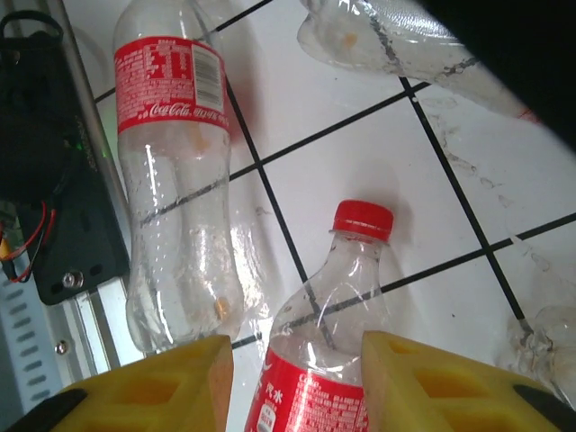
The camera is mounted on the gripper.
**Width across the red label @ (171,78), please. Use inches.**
about 2.2in

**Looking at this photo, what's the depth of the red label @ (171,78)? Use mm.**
about 179mm

